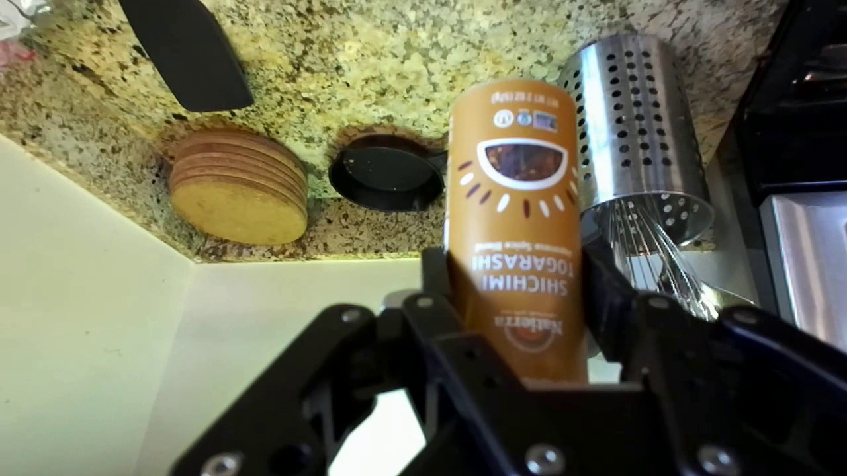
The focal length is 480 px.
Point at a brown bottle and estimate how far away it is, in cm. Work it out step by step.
Position in the image: (513, 209)
Opposite edges: (445, 237), (579, 231)
Size in the image = sqrt((579 - 445)^2 + (237 - 231)^2) = 134 px
Real size ≈ 4.3 cm
Depth = focal length * real size / size in the image = 480 * 4.3 / 134 = 15.4 cm
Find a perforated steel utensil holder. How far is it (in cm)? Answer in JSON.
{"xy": [639, 160], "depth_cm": 39.4}
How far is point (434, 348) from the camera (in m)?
0.10
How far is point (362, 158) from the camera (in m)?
0.66
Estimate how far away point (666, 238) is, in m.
0.45
